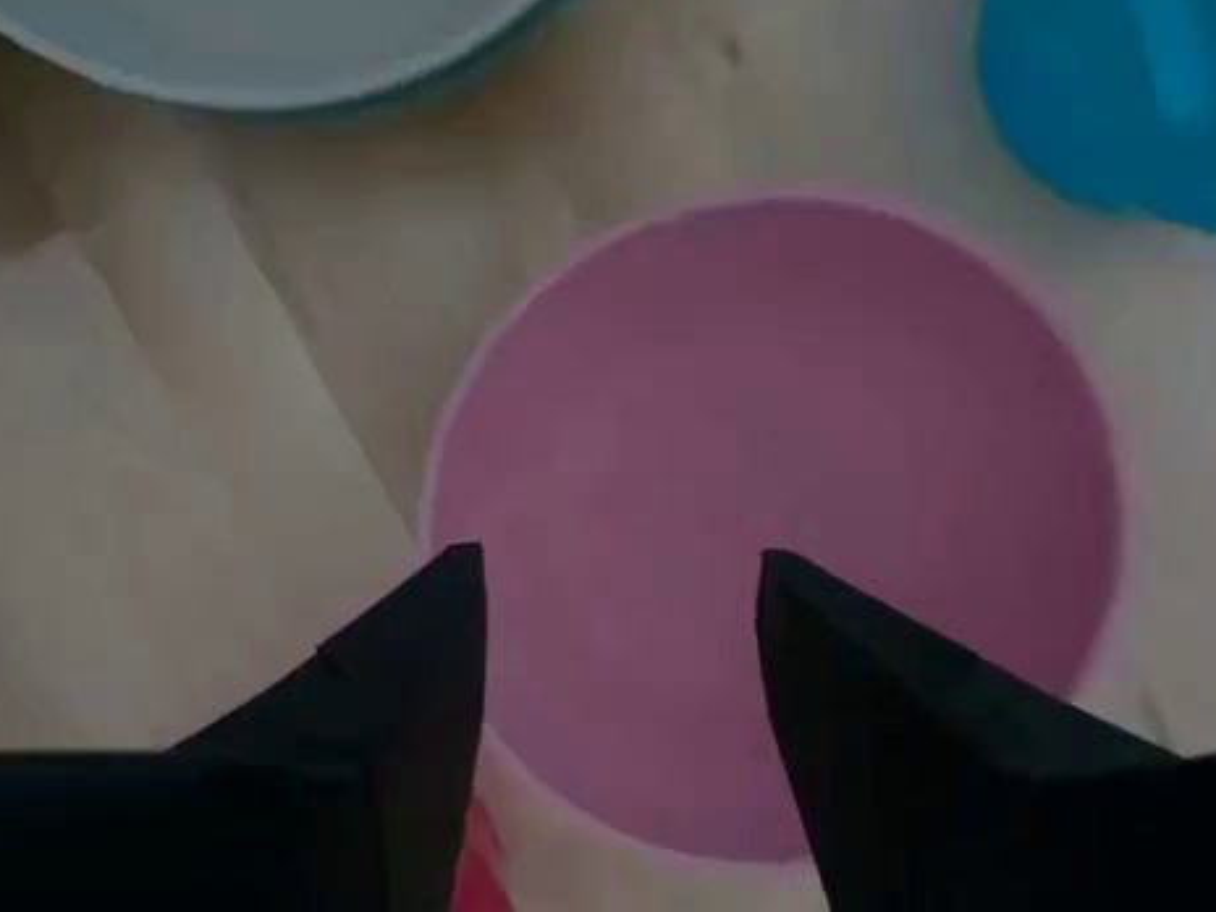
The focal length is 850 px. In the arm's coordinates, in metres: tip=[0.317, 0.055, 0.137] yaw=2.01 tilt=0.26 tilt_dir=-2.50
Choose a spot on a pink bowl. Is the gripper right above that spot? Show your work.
Pink bowl: pixel (790, 494)
Spot straight below the gripper: (594, 461)
Gap right in the picture ≈ 0.055 m
Gap up in the picture ≈ -0.009 m
Picture right, in the arm's axes = (cos(yaw), sin(yaw)) = (cos(2.01), sin(2.01)) = (-0.425, 0.905)
Picture up, in the arm's axes = (-sin(yaw), cos(yaw)) = (-0.905, -0.425)
Move = gap right * picture right + gap up * picture up = 0.055 * (-0.425, 0.905) + (-0.009) * (-0.905, -0.425) = (-0.015, 0.054) m
Target = tip + move = (0.317, 0.055) + (-0.015, 0.054) = (0.302, 0.109) m
Distance to move = sqrt((-0.015)^2 + 0.054^2) = 0.056 m
Lined up (within 0.02 m)? 0.056 >= 0.02, so no
